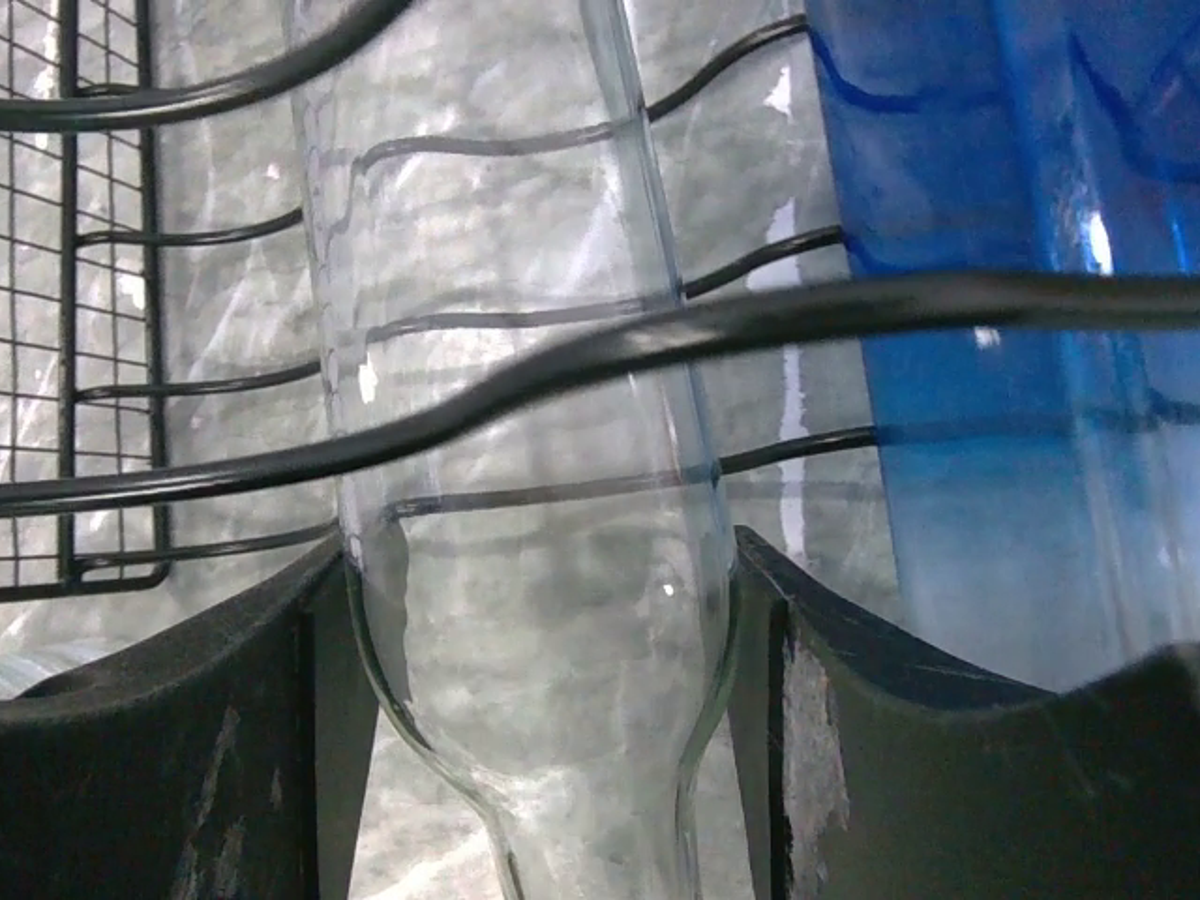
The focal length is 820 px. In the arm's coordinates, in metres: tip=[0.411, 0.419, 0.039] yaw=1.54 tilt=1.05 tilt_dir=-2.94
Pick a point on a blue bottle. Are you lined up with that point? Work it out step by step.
Blue bottle: pixel (1125, 473)
Where the gripper would land, going straight down: (560, 548)
Gap right in the picture ≈ 0.096 m
Gap up in the picture ≈ 0.013 m
Picture right, in the arm's axes = (cos(yaw), sin(yaw)) = (cos(1.54), sin(1.54)) = (0.031, 1.000)
Picture up, in the arm's axes = (-sin(yaw), cos(yaw)) = (-1.000, 0.031)
Move = gap right * picture right + gap up * picture up = 0.096 * (0.031, 1.000) + 0.013 * (-1.000, 0.031) = (-0.010, 0.096) m
Target = tip + move = (0.411, 0.419) + (-0.010, 0.096) = (0.401, 0.515) m
Distance to move = sqrt((-0.010)^2 + 0.096^2) = 0.097 m
Lined up (within 0.02 m)? 0.097 >= 0.02, so no
